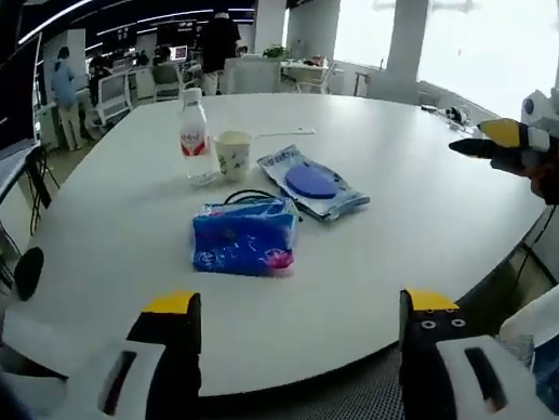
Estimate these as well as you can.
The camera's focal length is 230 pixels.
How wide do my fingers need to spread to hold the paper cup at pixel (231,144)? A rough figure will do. 0.06m
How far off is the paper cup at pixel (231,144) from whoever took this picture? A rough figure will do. 0.37m
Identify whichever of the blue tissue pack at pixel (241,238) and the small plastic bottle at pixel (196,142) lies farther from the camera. the small plastic bottle
